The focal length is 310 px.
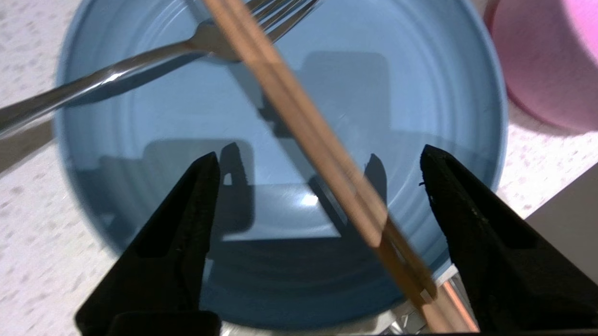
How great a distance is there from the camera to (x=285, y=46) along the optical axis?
167 mm

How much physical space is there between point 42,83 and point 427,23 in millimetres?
202

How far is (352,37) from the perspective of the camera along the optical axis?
17.2 centimetres

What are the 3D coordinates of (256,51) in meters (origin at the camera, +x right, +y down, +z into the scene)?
(-0.019, -0.050, 0.136)

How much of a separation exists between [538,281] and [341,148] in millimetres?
80

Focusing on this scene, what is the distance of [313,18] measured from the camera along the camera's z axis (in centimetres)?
17.2

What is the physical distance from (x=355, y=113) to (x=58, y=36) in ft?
0.519

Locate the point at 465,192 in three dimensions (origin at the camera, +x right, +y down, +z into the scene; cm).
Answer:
(5.0, 0.8, 9.4)

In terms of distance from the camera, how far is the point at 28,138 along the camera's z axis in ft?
0.492

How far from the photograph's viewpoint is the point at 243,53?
0.135 m

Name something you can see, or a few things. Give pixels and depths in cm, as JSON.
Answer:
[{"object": "fork", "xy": [112, 79], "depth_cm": 14.4}, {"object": "blue plate", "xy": [136, 140], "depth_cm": 14.6}]

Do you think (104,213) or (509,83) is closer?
(104,213)

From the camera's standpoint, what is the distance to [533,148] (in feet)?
0.588

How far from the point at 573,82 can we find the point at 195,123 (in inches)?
7.45

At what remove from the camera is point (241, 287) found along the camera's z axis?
0.469 ft

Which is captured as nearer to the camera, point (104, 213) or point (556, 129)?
point (104, 213)

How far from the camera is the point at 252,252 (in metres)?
0.148
